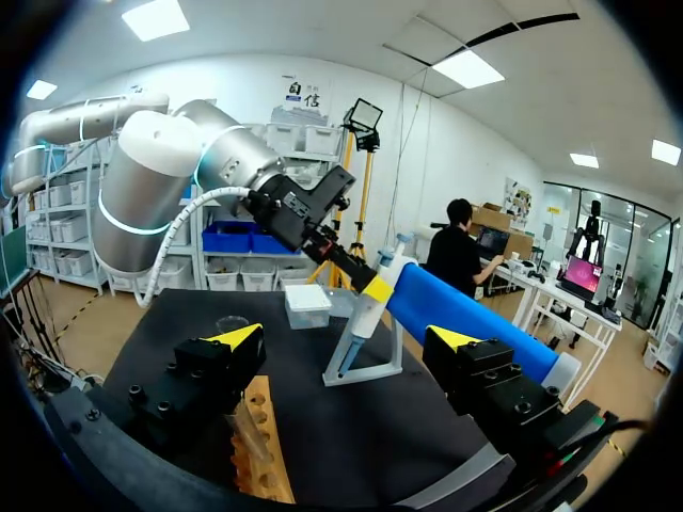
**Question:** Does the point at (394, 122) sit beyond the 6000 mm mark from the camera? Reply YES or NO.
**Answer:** NO

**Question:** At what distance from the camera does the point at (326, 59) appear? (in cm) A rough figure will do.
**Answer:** Approximately 184 cm

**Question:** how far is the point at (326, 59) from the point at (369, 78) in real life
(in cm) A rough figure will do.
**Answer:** Approximately 57 cm

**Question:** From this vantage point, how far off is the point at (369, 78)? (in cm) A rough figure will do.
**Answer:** Approximately 209 cm

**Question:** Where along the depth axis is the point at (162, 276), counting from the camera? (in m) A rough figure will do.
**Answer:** Approximately 1.48 m

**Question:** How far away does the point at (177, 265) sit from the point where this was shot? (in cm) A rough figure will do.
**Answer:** Approximately 165 cm

